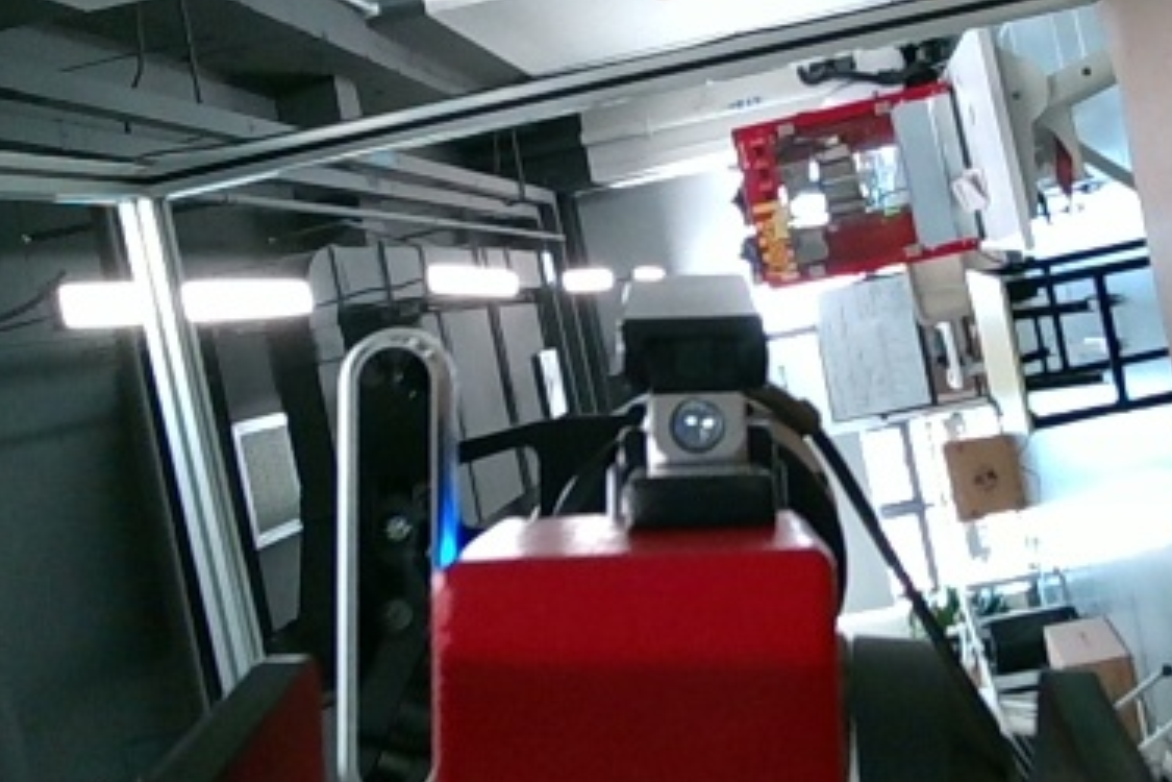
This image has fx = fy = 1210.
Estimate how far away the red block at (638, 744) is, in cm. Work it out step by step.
Physical size ≈ 5.7 cm
Opposite edges: (439, 744), (842, 744)
Apparent size = 842 − 439 = 403 px
Distance = focal length × physical size / apparent size = 1210 × 5.7 / 403 = 17.1 cm
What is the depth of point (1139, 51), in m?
1.35
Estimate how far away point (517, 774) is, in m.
0.17
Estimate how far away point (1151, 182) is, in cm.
139.8
